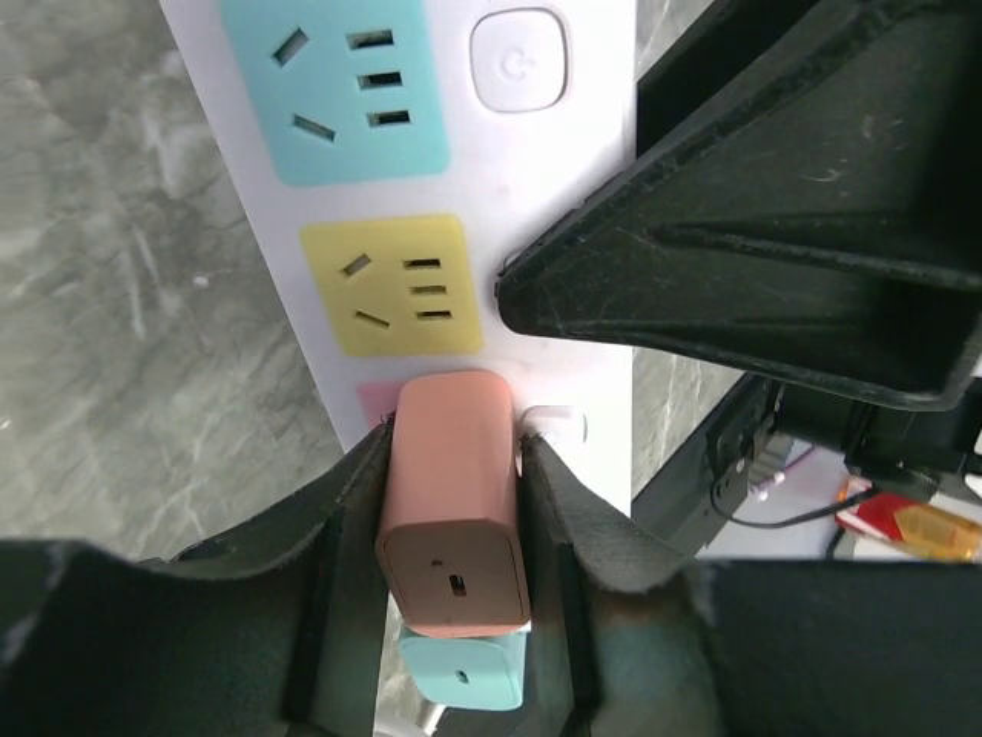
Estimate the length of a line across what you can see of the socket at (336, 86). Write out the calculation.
Actual size: about 3.2 cm
Endpoints: (250, 95), (434, 77)
Apparent size = sqrt((434 - 250)^2 + (95 - 77)^2) = 185 px
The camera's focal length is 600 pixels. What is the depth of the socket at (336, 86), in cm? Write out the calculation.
Depth = focal length * actual size / apparent size = 600 * 3.2 / 185 = 10.4 cm
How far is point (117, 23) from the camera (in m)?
0.14
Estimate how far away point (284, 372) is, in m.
0.20
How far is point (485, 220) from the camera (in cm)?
11.2
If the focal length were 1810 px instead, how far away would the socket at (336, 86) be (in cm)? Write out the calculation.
Depth = focal length * actual size / apparent size = 1810 * 3.2 / 185 = 31.3 cm
